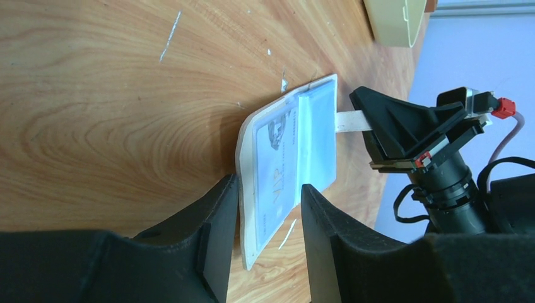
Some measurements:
the pale blue credit card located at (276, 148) forward distance from tips along the approach axis	0.037 m
